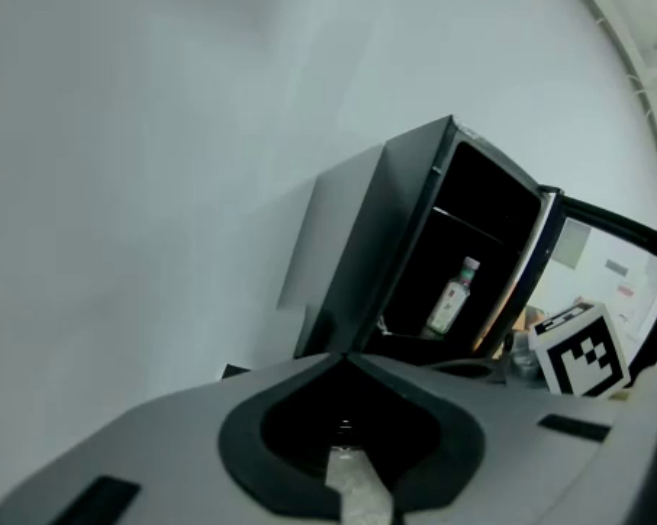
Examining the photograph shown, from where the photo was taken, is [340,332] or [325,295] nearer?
[340,332]

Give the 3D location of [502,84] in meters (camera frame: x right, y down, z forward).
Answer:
(0.695, -0.707, 0.564)

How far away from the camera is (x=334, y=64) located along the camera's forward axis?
490mm

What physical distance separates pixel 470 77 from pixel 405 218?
71.8 centimetres

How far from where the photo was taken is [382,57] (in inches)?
20.59

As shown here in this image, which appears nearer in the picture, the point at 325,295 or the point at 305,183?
the point at 305,183

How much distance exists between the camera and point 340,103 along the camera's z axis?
1.774 feet

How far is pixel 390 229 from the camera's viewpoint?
0.458 meters

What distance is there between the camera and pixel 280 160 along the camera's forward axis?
1.897ft

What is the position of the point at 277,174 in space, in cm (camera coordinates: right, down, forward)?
(-14.8, -25.1, 59.3)

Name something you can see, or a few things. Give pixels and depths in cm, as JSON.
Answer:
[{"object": "open dark fridge", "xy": [358, 241], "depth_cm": 63.8}]

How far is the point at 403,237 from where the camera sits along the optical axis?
1.320 feet

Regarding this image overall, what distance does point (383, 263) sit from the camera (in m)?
0.450

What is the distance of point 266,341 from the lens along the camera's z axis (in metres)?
0.792

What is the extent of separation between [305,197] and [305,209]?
0.035 m

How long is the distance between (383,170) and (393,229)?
0.834ft

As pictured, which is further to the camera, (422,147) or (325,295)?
(325,295)

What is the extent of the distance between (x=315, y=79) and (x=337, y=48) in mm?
122
